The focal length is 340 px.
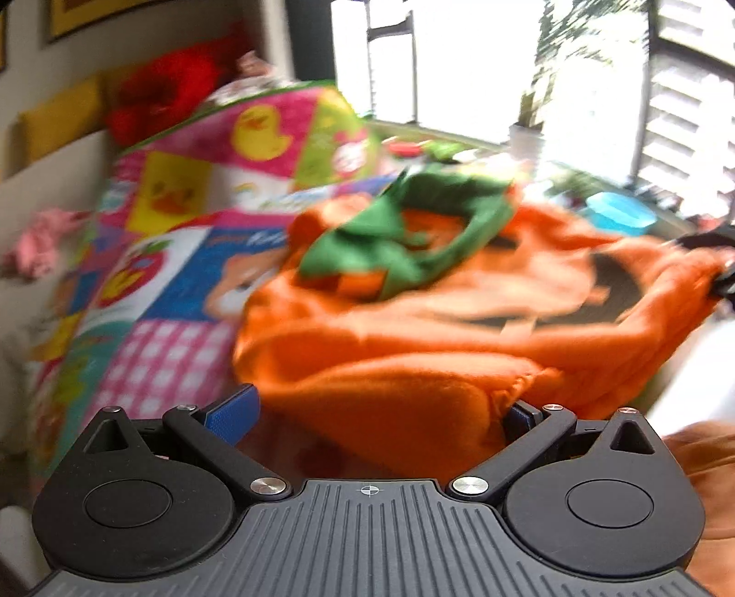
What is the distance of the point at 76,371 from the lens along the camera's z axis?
10.40 inches

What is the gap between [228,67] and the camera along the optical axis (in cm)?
87.5

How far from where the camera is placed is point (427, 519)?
0.168 feet

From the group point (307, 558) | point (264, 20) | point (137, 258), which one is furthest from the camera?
point (264, 20)

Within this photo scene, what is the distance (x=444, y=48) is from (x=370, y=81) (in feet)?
3.391

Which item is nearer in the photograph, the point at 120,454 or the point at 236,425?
the point at 120,454

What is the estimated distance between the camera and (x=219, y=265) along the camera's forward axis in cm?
38.1

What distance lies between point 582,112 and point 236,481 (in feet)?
7.956

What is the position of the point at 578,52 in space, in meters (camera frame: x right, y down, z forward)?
(1.144, -1.376, 1.228)

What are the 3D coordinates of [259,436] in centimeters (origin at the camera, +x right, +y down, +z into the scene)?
(-6.9, 8.4, 19.9)

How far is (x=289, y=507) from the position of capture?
0.179 ft

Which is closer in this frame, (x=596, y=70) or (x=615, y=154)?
(x=596, y=70)

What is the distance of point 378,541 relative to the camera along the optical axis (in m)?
0.046

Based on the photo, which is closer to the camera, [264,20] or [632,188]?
[264,20]

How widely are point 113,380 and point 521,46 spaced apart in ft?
8.837

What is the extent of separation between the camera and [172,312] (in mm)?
309

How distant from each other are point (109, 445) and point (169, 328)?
24.8 centimetres

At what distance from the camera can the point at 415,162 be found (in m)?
2.518

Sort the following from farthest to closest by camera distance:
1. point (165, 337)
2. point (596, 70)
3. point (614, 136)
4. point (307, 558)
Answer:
point (614, 136), point (596, 70), point (165, 337), point (307, 558)

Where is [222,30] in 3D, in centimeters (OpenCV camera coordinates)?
(-54.5, -101.5, 88.8)

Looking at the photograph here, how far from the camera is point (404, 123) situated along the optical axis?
2.918 meters

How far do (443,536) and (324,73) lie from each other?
1433 mm

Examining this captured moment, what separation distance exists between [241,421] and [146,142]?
819 mm
